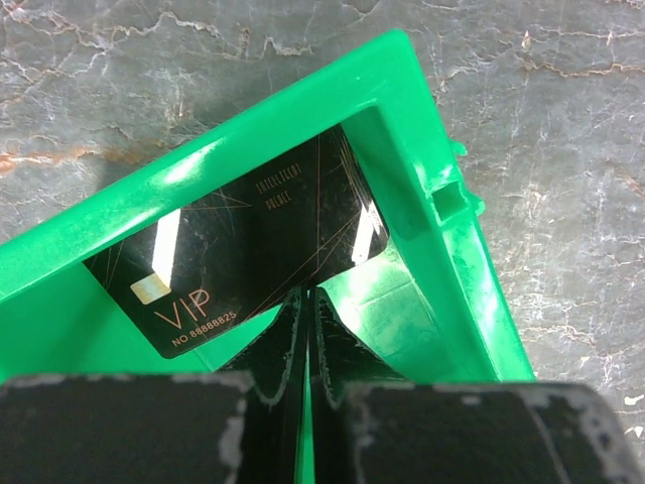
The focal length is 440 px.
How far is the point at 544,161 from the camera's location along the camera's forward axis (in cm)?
17.6

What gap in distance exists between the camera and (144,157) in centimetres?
15.6

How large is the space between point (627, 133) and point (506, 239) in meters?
0.062

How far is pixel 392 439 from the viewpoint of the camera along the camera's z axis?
3.1 centimetres

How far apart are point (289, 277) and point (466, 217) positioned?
0.223 ft

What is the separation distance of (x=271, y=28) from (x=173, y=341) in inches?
4.36

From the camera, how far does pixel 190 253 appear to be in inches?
5.39

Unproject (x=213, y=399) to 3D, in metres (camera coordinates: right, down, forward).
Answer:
(-0.008, 0.012, 0.033)

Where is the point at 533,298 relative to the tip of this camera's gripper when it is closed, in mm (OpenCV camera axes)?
(101, 7, 52)

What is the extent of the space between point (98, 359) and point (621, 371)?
243mm

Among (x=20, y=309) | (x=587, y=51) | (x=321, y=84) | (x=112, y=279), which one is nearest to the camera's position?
(x=321, y=84)

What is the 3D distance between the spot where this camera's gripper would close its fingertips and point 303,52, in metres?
0.084

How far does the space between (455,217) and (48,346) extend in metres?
0.106

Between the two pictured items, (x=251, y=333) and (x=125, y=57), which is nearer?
(x=125, y=57)

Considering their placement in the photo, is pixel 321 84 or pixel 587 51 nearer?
pixel 321 84

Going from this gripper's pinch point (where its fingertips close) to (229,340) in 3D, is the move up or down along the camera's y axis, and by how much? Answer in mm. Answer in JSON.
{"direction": "down", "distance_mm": 23}

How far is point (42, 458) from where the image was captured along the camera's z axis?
3.0 cm

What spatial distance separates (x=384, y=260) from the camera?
7.17 inches

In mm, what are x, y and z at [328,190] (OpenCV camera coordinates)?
(2, -16, 136)

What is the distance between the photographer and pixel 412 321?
0.196 m

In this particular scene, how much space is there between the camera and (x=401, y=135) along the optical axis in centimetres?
8.5

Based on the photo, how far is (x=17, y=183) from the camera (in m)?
0.153

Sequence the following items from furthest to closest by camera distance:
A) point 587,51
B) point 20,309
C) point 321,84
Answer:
point 587,51, point 20,309, point 321,84

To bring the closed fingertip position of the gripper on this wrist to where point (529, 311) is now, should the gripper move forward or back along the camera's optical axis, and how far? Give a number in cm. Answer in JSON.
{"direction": "forward", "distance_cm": 5.4}

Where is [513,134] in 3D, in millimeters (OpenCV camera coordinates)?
(74, -42, 170)

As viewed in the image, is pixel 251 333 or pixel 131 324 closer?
pixel 131 324

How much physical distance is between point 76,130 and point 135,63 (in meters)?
0.032
